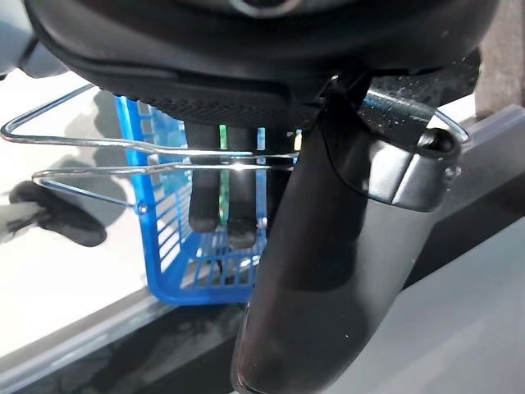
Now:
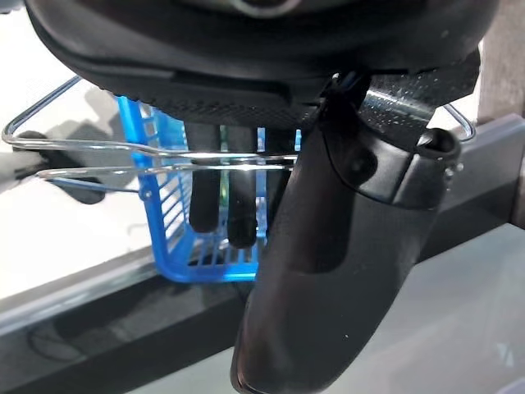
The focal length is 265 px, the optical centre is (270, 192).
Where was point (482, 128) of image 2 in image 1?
[483, 123]
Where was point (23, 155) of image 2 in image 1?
[19, 206]
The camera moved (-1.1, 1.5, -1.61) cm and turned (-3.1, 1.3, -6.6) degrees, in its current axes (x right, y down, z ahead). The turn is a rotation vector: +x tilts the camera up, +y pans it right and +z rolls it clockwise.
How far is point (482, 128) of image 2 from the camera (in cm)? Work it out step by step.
In image 1: (483, 123)
Lens distortion: small
Without the rotation = (483, 123) rotated by (3.1, -1.3, 6.6) degrees = (483, 134)
Shift in y = 134 − 128 = 6 px, too small to triangulate
Depth by eye ≈ 63.6 cm
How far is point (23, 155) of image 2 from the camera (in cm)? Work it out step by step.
In image 1: (19, 206)
Lens distortion: small
Without the rotation = (19, 206) rotated by (3.1, -1.3, 6.6) degrees = (8, 162)
Shift in x = 8 − 23 = -15 px
Pixels from centre = 8 − 270 = -262 px
Depth = (focal length × move right − pixels from centre × move ahead) / shift = (265 × (-1.1) − (-262) × (-1.61)) / (-15) = (-291.5 − 421.82) / (-15) = -713.32 / (-15) = 47.6 cm
